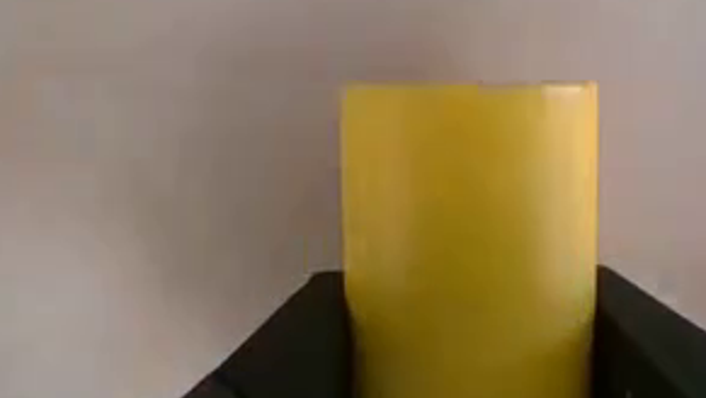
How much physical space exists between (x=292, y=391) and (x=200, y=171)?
5.1 centimetres

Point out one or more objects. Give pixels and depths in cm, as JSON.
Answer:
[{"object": "short yellow wooden cylinder", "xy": [469, 314], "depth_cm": 8.3}]

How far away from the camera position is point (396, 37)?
0.366ft

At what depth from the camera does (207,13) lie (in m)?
0.113

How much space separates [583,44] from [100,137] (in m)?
0.071

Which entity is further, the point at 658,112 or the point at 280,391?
the point at 658,112

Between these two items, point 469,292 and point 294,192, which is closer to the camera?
point 469,292

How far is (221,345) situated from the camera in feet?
0.393

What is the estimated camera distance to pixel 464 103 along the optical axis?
0.081m

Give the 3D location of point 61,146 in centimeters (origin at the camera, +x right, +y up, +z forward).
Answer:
(-4.3, 0.8, 11.7)

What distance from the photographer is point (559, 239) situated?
0.083 m

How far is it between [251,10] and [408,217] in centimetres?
4.6

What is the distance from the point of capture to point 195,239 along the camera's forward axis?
0.118 metres

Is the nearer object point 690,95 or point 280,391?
point 280,391

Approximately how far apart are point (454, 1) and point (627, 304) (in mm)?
48

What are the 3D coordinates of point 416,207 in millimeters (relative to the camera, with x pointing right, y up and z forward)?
(7, -1, 83)

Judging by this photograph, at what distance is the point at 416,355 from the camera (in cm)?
8.5

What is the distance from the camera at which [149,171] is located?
0.117 m
